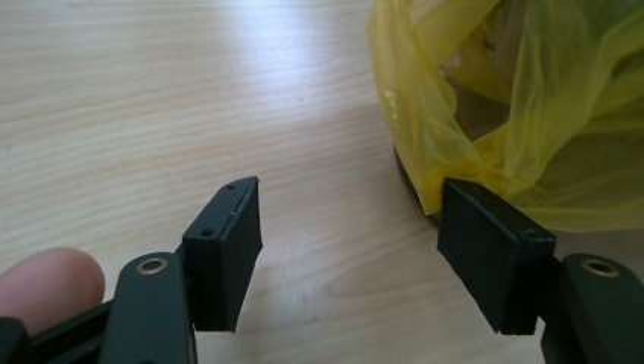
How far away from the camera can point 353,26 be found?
22.5cm

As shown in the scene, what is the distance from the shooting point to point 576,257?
0.215 feet

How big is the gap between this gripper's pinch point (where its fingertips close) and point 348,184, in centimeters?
3.6

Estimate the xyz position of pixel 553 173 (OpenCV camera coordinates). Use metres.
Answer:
(0.067, -0.002, 0.094)

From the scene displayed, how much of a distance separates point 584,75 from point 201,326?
107 millimetres

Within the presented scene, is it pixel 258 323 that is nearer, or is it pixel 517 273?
pixel 517 273

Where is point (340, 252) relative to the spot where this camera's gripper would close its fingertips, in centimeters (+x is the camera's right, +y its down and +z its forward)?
(-0.3, 2.1, 1.6)

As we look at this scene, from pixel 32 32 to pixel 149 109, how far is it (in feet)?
0.342

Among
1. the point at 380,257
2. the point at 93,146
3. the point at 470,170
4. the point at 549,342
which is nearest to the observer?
the point at 549,342

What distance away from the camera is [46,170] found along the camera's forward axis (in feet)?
0.461

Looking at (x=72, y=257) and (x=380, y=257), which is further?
(x=380, y=257)

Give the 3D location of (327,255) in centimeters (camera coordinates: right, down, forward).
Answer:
(0.3, 2.9, 12.8)

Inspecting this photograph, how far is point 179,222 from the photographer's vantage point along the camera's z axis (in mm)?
132

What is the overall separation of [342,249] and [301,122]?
7.2 cm

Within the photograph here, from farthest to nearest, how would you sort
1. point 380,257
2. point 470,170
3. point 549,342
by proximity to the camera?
point 380,257
point 470,170
point 549,342

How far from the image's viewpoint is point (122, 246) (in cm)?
12.4

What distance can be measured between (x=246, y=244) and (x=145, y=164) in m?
0.088

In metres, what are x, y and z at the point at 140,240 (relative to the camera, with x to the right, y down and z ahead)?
(-0.069, 0.023, 0.126)

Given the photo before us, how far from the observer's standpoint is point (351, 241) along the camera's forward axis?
0.432 ft

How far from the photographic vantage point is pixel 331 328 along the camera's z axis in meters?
0.113

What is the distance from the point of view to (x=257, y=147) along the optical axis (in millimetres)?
157

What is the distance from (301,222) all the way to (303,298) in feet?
0.101

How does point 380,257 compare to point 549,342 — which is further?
point 380,257

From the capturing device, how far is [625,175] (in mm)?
88

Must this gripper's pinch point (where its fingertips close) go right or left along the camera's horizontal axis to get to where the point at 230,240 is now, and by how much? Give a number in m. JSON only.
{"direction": "left", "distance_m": 0.031}

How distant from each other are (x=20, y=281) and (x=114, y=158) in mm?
96

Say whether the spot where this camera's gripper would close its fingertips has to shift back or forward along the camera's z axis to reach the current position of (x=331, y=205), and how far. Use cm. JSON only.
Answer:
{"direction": "forward", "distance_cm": 2.9}
